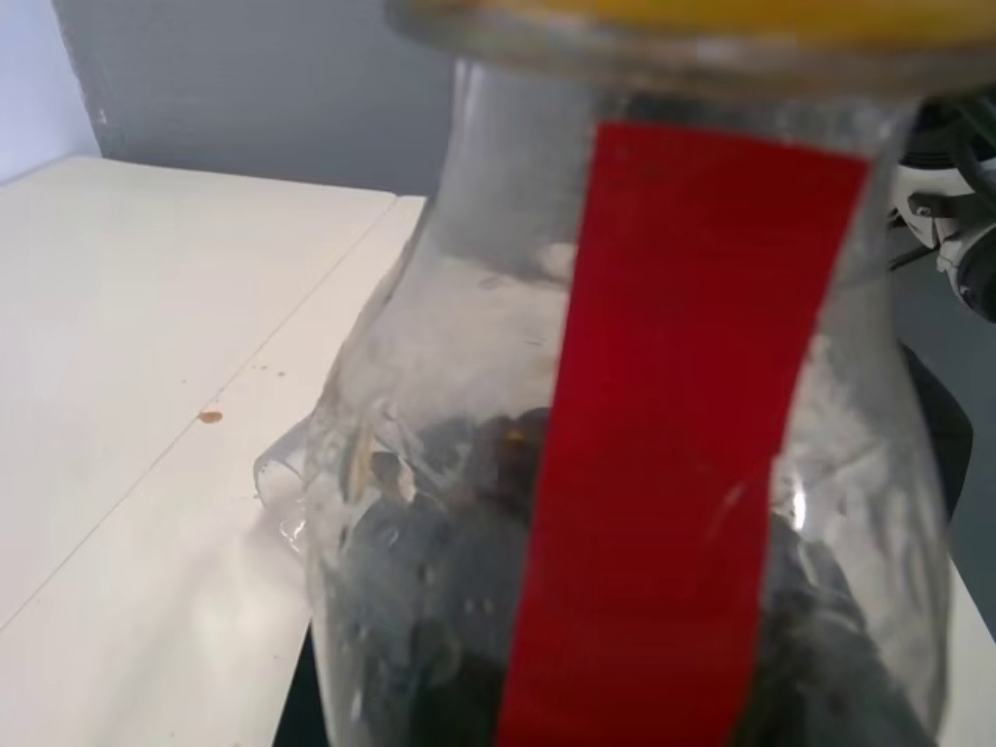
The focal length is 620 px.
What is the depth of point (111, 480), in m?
0.300
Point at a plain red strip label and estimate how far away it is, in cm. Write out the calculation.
Pixel: (677, 419)
Opposite edges: (549, 429), (770, 466)
Apparent size = √((770 − 549)² + (466 − 429)²) = 224 px
Real size ≈ 2.1 cm
Depth = focal length × real size / apparent size = 620 × 2.1 / 224 = 5.8 cm
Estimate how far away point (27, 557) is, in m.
0.261
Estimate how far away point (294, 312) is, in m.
0.440
